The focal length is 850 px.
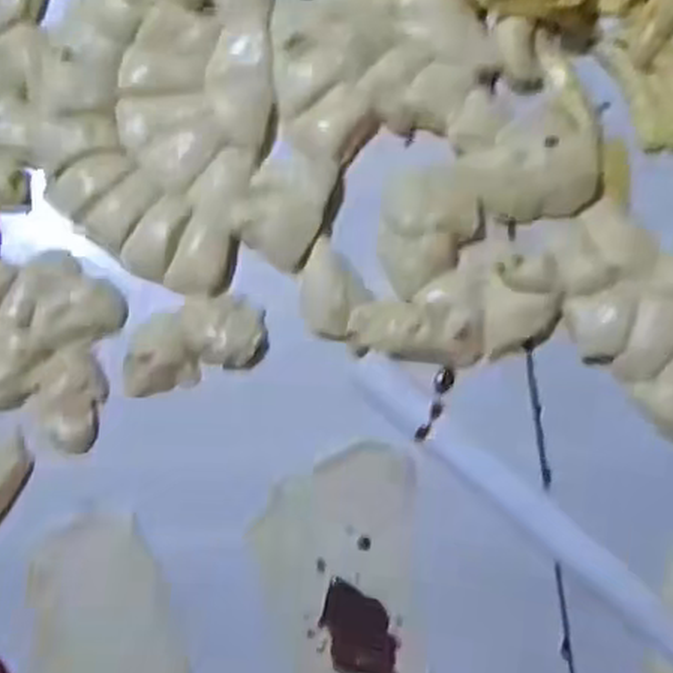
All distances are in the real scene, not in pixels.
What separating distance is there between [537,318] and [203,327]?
0.625 feet

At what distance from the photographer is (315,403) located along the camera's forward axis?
48.9 centimetres

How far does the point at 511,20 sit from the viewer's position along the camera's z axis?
0.491m

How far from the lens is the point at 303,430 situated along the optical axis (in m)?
0.489

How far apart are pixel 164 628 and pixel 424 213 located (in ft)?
0.925

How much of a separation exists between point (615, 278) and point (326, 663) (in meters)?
0.267

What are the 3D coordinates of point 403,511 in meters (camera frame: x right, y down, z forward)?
(0.038, 0.100, 0.485)

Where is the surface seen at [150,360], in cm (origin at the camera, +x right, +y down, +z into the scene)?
(-10.7, 1.4, 47.9)

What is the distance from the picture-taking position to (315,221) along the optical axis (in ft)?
1.617

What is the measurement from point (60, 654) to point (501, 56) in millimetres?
429

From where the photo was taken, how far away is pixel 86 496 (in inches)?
19.33

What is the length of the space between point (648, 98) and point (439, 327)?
0.569 ft

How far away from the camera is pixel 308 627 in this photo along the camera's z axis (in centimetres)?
47.7

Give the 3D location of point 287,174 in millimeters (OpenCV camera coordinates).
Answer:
(-29, -94, 497)

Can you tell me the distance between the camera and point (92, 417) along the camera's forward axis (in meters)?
0.493

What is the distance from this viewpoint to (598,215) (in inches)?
19.64

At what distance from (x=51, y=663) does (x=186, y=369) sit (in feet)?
0.632

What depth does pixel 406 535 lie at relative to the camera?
484 mm
